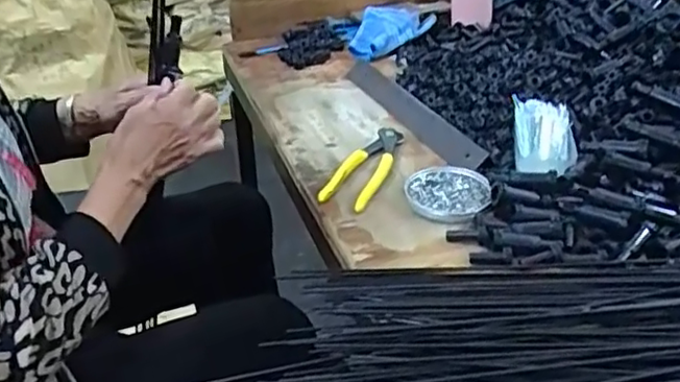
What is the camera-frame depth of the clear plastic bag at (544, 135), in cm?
74.7
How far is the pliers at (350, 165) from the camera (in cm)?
74.8
